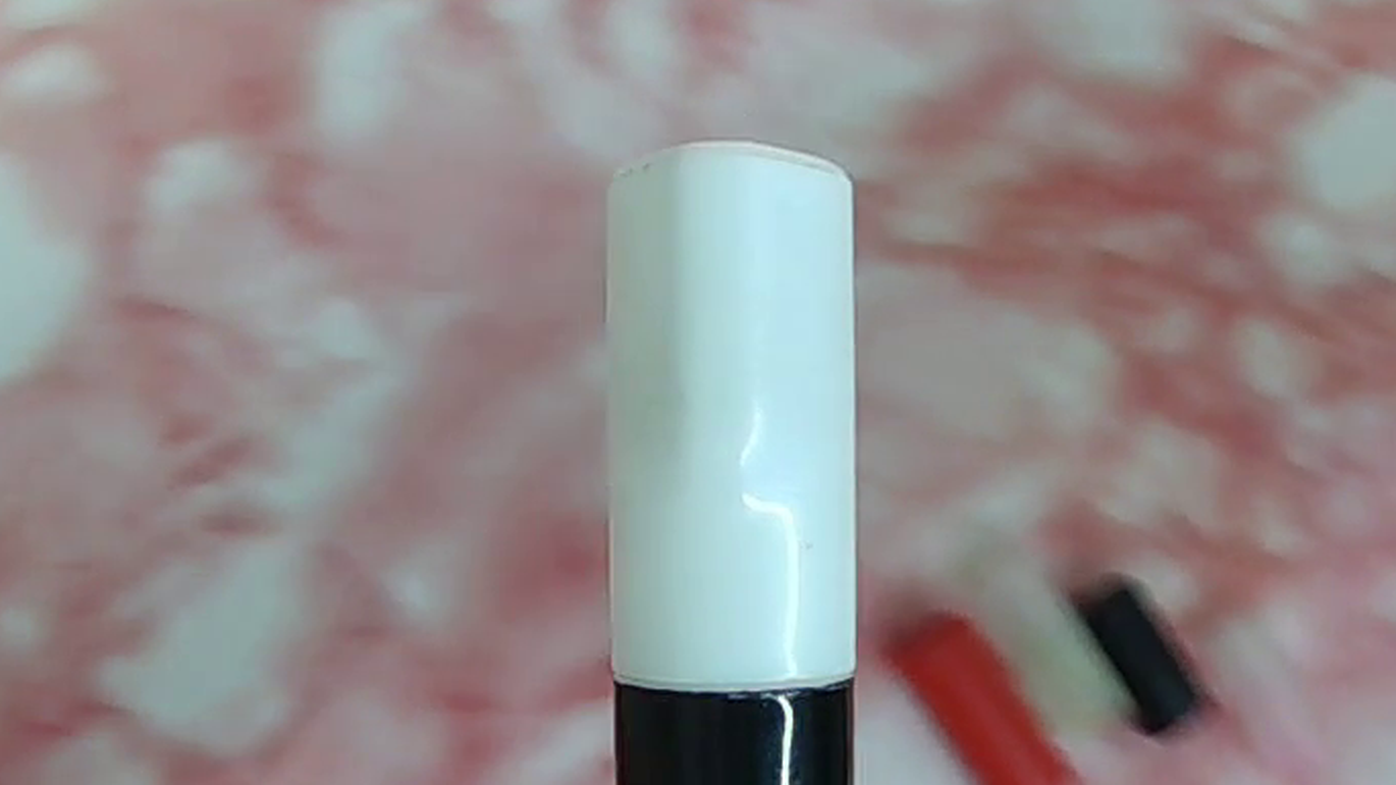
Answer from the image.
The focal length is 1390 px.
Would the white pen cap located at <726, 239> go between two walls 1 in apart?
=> yes
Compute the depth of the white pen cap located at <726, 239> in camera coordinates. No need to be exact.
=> I'd say 8 cm.
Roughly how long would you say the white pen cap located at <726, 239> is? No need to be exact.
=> I'd guess 3 cm.
